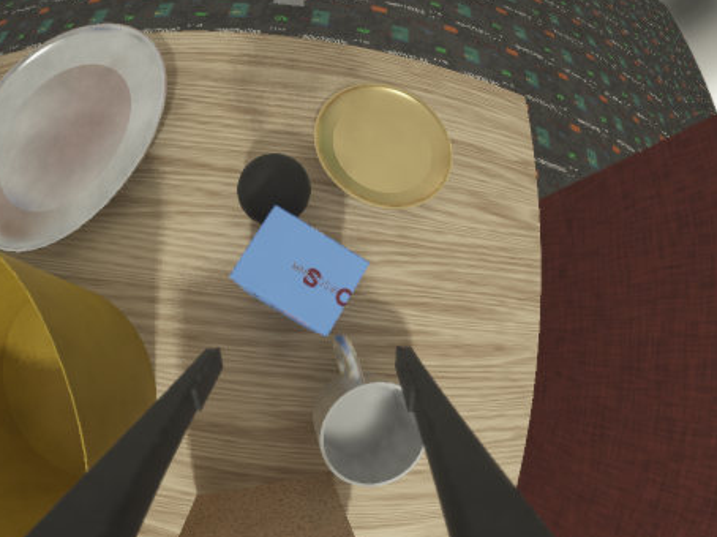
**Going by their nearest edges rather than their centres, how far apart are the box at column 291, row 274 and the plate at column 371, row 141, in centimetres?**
6.7

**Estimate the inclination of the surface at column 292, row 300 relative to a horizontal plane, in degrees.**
1

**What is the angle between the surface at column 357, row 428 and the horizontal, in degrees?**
0

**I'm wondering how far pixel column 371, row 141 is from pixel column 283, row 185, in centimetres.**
11.8

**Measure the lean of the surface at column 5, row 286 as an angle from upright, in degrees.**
5

